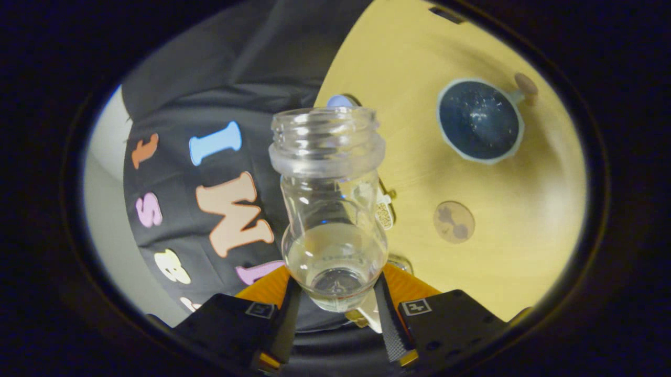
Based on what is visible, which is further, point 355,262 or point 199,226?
point 199,226

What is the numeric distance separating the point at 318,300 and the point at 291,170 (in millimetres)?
107

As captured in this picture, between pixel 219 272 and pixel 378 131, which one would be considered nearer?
pixel 378 131

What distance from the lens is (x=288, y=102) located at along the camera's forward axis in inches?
27.55

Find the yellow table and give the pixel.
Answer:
(524, 251)

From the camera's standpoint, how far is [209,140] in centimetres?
58.8

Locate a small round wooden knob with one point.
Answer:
(526, 84)

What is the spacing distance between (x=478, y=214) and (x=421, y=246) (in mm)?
160

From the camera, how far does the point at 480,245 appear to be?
7.68 inches

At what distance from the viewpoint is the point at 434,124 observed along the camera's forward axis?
0.222 m

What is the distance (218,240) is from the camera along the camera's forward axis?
0.562m

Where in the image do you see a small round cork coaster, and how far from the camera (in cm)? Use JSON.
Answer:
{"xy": [454, 222], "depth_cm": 24.1}

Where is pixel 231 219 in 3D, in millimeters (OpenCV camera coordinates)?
(-441, 110, 590)

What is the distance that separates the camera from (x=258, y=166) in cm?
64.5

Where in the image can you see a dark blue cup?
[479, 120]

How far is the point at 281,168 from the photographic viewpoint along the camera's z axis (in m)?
0.066

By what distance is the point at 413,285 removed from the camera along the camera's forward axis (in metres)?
0.090

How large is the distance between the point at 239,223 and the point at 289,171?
673mm

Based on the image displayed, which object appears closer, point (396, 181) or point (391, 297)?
point (391, 297)

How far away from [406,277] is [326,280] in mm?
57

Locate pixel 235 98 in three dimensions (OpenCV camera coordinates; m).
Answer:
(-0.537, -0.571, 0.618)
